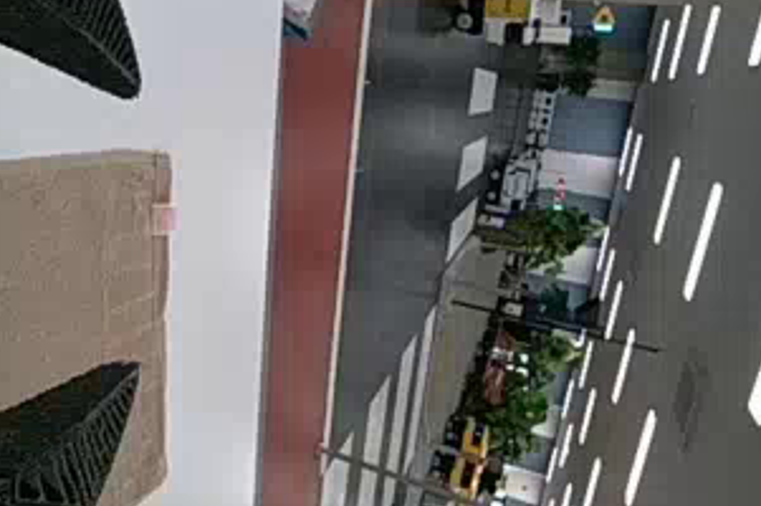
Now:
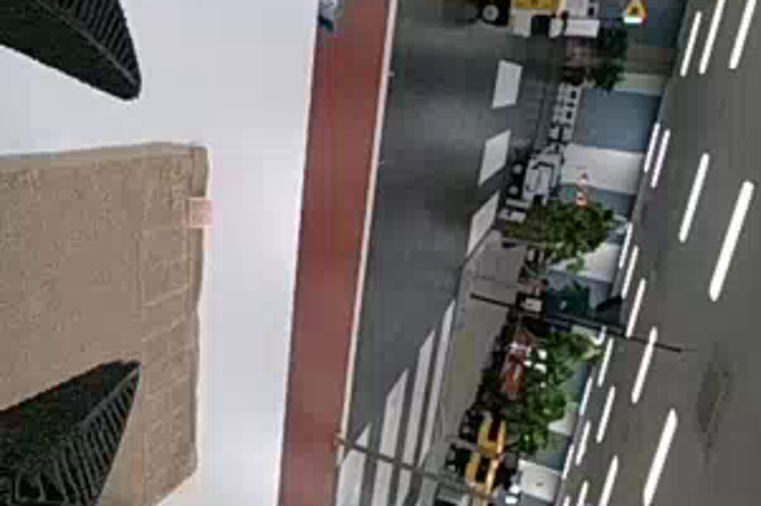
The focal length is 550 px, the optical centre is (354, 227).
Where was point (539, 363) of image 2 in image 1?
[521, 367]
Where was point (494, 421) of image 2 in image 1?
[477, 426]
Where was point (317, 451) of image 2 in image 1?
[298, 461]
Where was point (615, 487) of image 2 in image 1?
[598, 488]
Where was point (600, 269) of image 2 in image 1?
[578, 272]
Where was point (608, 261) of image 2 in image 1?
[585, 264]
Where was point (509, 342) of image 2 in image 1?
[491, 347]
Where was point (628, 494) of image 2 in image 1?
[610, 495]
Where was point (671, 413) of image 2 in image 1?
[650, 413]
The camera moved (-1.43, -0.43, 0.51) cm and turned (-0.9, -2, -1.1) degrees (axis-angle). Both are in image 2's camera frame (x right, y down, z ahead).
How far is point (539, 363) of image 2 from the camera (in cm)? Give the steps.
In image 1: (521, 367)
Lens distortion: small
Corrected for the turn = (521, 367) rotated by (0.9, 2, 1.1) degrees = (539, 363)
Shift in x = 539 - 539 = 0 px, too small to triangulate
Estimated depth ≈ 1180.1 cm
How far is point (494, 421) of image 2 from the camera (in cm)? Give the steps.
In image 1: (477, 426)
Lens distortion: small
Corrected for the turn = (477, 426) rotated by (0.9, 2, 1.1) degrees = (493, 420)
Shift in x = 493 - 494 = -1 px, too small to triangulate
Estimated depth ≈ 952.1 cm
